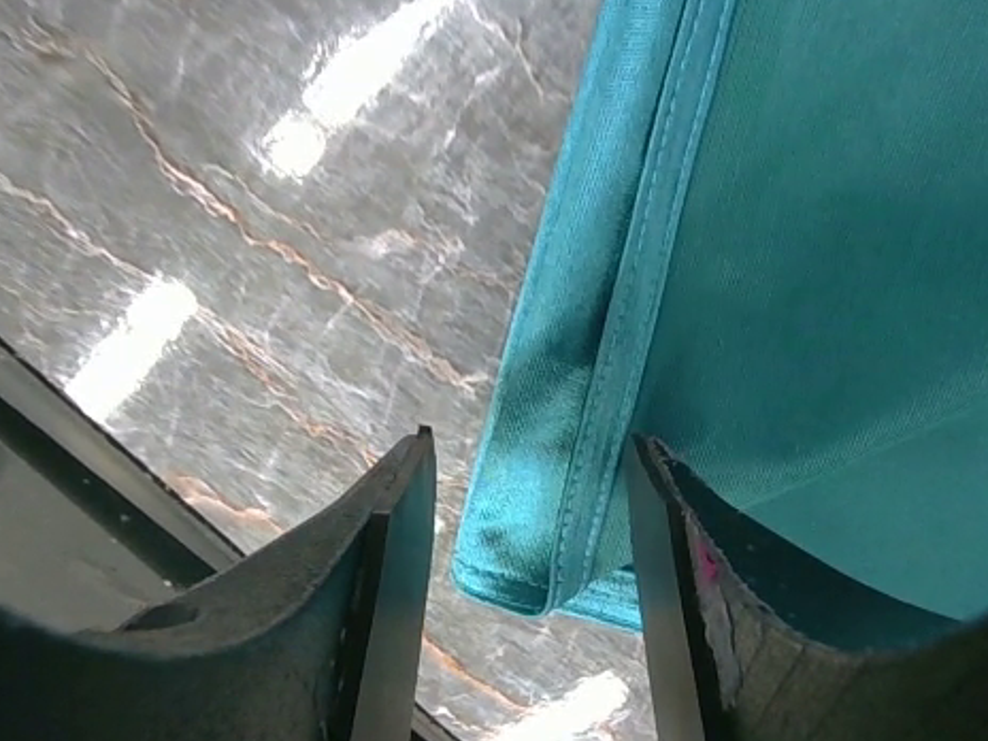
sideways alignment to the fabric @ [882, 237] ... 6 centimetres to the right.
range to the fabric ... 14 centimetres.
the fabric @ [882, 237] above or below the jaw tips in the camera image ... Above.
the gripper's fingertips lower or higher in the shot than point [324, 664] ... Higher.
